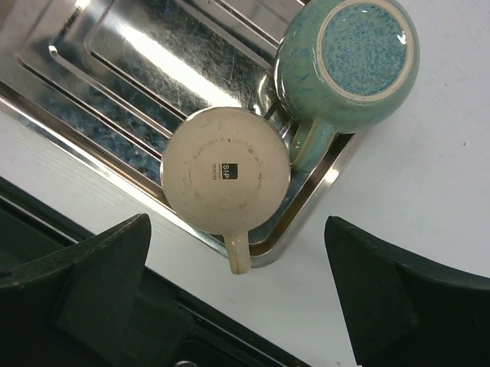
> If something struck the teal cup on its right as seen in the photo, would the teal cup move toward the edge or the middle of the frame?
The middle.
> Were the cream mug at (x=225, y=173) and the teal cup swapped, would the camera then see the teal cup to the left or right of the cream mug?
Left.
